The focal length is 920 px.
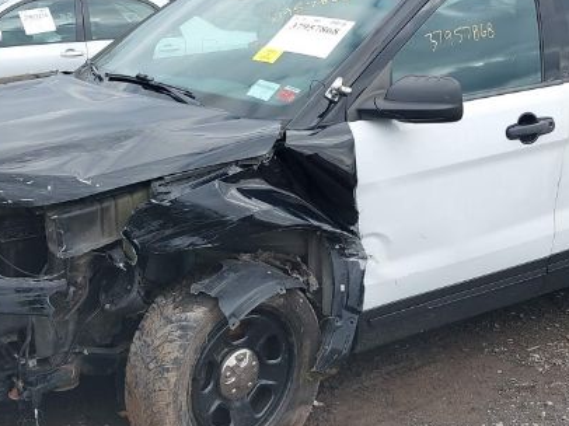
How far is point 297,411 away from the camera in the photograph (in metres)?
3.64

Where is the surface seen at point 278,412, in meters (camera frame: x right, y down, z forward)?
(-0.03, 0.78, 3.58)

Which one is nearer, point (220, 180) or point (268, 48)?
point (220, 180)

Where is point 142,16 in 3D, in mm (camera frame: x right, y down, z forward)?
(-1426, -1970, 9172)

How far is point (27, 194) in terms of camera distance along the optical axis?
2.87m

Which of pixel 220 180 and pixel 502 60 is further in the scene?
pixel 502 60

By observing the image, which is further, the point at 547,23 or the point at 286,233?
the point at 547,23

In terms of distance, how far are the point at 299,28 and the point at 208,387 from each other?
153 centimetres

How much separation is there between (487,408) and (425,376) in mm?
373

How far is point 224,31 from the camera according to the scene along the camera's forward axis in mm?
4159

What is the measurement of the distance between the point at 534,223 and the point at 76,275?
2123 millimetres

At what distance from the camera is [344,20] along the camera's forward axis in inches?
148

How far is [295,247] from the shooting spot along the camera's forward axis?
11.6ft

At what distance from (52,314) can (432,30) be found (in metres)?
1.89

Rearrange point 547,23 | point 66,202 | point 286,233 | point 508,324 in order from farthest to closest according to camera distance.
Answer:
1. point 508,324
2. point 547,23
3. point 286,233
4. point 66,202

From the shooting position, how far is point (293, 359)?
356 cm

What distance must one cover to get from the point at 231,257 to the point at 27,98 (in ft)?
3.97

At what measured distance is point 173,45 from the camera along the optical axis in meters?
4.31

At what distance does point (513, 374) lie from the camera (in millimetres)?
4401

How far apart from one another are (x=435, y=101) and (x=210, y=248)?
97 centimetres

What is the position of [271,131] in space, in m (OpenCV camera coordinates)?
(-0.05, -0.30, 3.35)

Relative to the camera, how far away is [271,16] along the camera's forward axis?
406 centimetres

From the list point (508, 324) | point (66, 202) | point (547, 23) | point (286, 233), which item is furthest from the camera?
point (508, 324)
